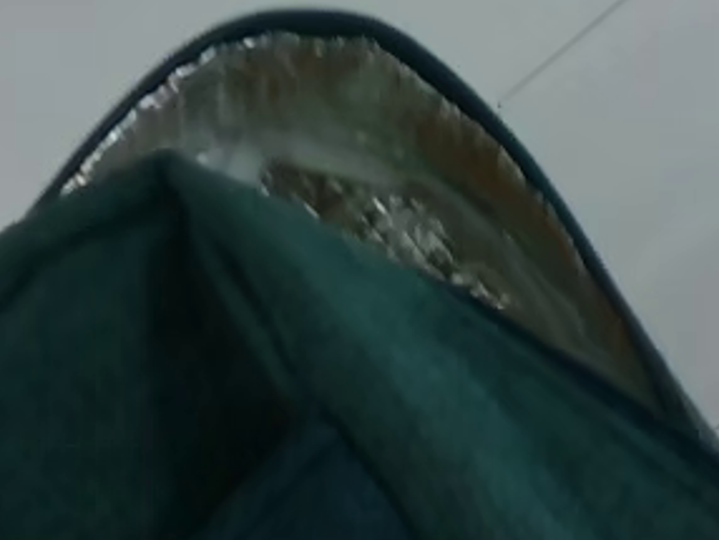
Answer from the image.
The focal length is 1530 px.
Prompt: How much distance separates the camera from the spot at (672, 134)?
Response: about 31.8 inches

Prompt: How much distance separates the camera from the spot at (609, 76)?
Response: about 28.2 inches

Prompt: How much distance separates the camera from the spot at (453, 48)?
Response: about 24.5 inches

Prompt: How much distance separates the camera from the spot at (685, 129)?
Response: about 32.1 inches

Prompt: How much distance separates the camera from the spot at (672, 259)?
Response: about 38.0 inches

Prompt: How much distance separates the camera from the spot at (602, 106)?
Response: about 29.1 inches

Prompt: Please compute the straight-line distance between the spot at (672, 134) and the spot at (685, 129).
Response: about 0.5 inches

